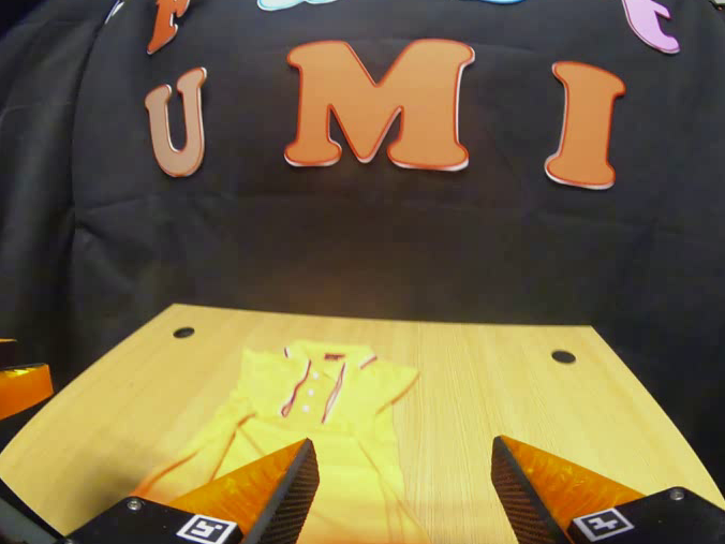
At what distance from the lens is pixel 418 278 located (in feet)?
2.326

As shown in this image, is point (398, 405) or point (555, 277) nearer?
point (398, 405)

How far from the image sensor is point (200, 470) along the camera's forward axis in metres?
0.309

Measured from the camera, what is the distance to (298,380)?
52.4 cm

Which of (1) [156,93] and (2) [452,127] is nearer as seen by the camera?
(2) [452,127]

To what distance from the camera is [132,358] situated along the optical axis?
0.563m

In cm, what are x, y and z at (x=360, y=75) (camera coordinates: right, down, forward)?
(-1.2, -41.0, 53.7)

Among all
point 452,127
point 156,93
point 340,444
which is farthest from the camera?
point 156,93

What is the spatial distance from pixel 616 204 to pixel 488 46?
17.11 inches

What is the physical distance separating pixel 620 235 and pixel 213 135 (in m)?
0.894

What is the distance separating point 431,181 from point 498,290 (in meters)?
0.294

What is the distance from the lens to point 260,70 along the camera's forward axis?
22.02 inches

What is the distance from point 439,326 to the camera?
73.3cm

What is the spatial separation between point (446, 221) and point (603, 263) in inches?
14.42

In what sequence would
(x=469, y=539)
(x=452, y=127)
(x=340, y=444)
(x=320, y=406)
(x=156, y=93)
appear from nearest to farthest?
(x=469, y=539) < (x=340, y=444) < (x=320, y=406) < (x=452, y=127) < (x=156, y=93)

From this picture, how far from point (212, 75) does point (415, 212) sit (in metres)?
0.562

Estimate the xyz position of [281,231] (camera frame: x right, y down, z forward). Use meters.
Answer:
(-0.172, -0.099, 0.712)

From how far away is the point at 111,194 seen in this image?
0.700 meters

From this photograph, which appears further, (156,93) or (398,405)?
(156,93)

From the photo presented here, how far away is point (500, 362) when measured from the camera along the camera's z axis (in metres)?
0.578

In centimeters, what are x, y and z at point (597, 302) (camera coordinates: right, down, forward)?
(53.7, 7.0, 65.4)

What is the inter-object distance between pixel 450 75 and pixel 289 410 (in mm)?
679

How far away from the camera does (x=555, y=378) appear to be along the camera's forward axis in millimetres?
511
